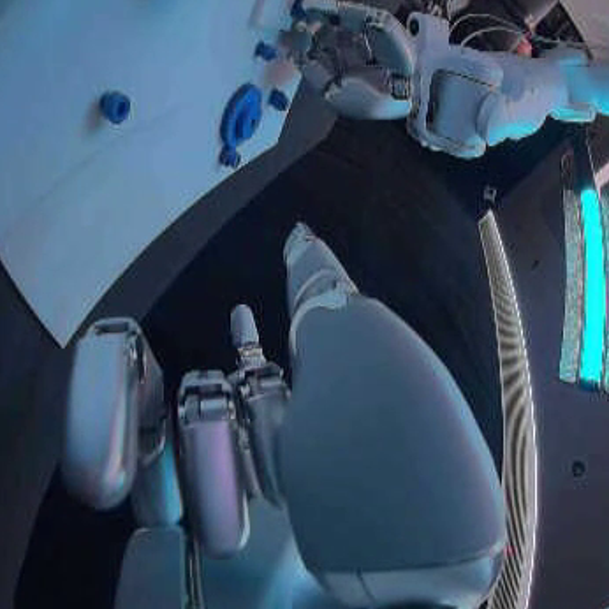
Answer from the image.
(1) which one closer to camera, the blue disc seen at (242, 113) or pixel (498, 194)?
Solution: the blue disc seen at (242, 113)
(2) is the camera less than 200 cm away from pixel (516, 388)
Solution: yep
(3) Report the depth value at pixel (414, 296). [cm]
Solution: 116.3 cm
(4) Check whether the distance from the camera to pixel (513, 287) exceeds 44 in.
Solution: yep
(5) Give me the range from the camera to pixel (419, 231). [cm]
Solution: 147.0 cm
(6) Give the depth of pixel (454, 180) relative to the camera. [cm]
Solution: 244.6 cm
